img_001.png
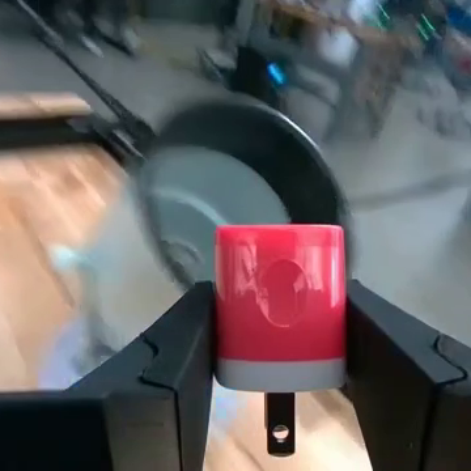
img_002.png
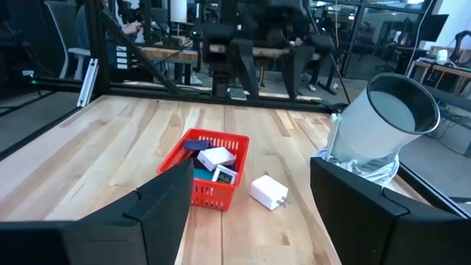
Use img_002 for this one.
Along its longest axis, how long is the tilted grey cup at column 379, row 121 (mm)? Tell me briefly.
157 millimeters, roughly.

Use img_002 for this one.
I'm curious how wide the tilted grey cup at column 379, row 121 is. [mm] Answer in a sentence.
It measures about 99 millimeters.

